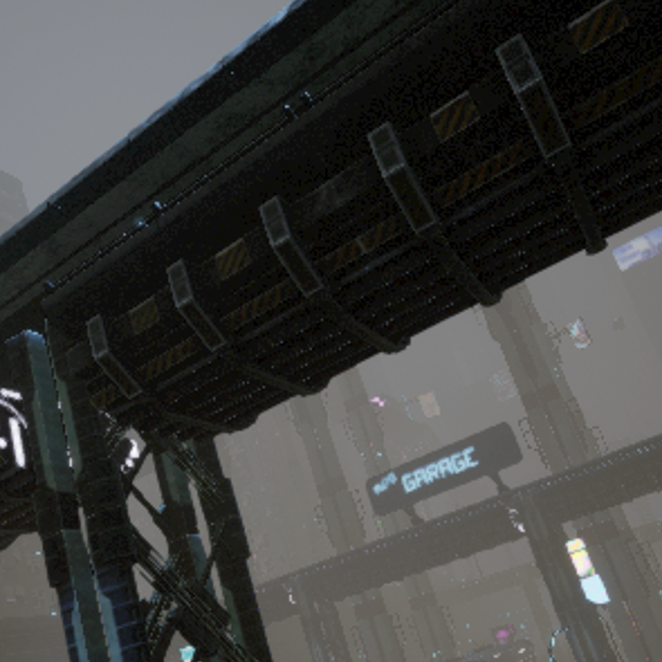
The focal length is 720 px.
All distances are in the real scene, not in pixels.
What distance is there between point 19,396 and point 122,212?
142 inches

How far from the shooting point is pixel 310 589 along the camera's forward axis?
38.6m

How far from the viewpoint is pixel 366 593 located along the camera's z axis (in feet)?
155

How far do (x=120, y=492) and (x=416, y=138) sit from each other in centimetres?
533

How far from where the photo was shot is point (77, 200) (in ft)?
27.4

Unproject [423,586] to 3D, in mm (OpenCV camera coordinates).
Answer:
(7435, 20814, 56248)

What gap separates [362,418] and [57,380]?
54.5 meters

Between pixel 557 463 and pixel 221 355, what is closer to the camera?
pixel 221 355

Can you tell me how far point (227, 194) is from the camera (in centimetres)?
816

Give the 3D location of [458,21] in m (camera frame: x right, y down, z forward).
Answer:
(1.13, -2.75, 7.31)

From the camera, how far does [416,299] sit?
8.71 metres

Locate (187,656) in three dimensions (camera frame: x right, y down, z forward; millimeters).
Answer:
(-6598, 14892, 30522)

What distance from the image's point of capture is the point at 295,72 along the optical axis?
7.89 metres

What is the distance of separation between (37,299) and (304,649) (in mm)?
57474

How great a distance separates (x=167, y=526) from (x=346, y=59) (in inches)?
280

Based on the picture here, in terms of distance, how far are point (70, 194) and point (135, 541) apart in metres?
4.21

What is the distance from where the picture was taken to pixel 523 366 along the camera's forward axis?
46.6 m

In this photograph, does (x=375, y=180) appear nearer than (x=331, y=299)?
Yes

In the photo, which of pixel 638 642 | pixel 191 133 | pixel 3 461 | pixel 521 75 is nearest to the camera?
pixel 521 75

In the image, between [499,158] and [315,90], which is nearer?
[499,158]

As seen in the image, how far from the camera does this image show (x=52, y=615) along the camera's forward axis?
39.7 metres

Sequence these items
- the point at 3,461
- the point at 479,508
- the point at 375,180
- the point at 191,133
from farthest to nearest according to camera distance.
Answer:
1. the point at 479,508
2. the point at 3,461
3. the point at 191,133
4. the point at 375,180

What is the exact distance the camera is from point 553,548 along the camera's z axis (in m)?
34.0
